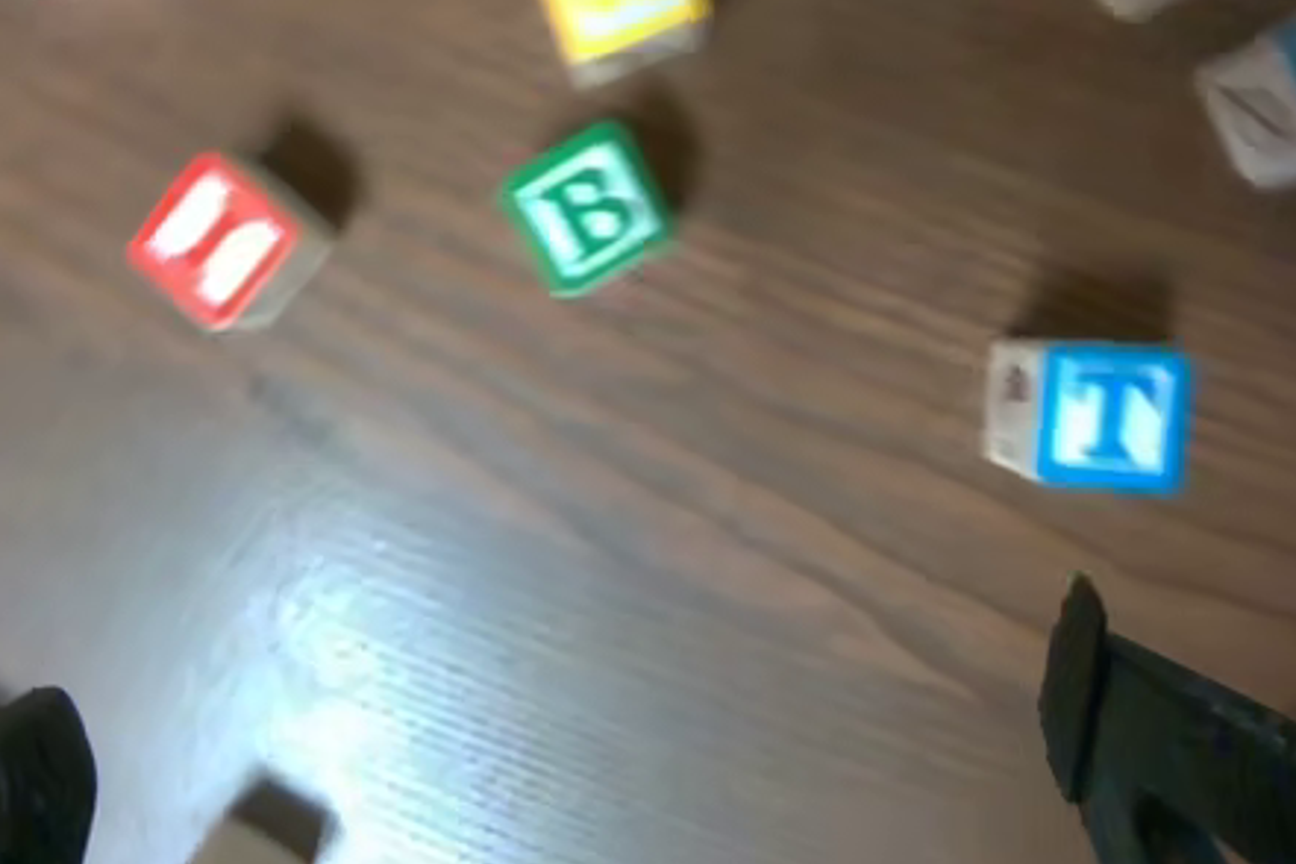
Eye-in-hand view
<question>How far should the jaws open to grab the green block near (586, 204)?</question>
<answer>30 mm</answer>
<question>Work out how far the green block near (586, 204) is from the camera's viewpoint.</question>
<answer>208 mm</answer>
